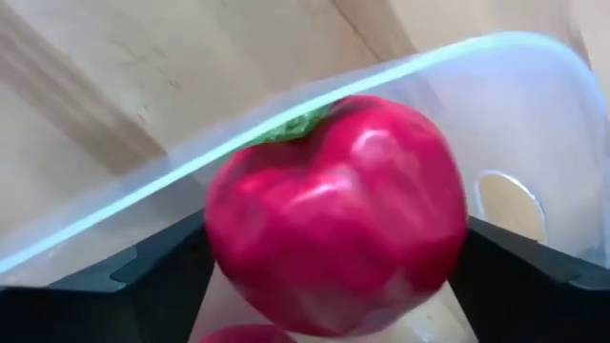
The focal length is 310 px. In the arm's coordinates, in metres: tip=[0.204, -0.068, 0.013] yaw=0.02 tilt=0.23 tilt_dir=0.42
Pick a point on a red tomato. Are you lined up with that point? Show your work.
Red tomato: pixel (334, 210)
Going straight down, the gripper lands at: (332, 224)
Gap right in the picture ≈ -0.012 m
Gap up in the picture ≈ 0.020 m
Picture right, in the arm's axes = (cos(yaw), sin(yaw)) = (cos(0.02), sin(0.02)) = (1.000, 0.020)
Picture up, in the arm's axes = (-sin(yaw), cos(yaw)) = (-0.020, 1.000)
Move = gap right · picture right + gap up · picture up = -0.012 · (1.000, 0.020) + 0.020 · (-0.020, 1.000) = (-0.012, 0.020) m
New position = tip + move = (0.204, -0.068) + (-0.012, 0.020) = (0.192, -0.048) m
Distance to move = √((-0.012)² + 0.020²) = 0.023 m
Lined up (within 0.02 m)? 0.023 ≥ 0.02, so no
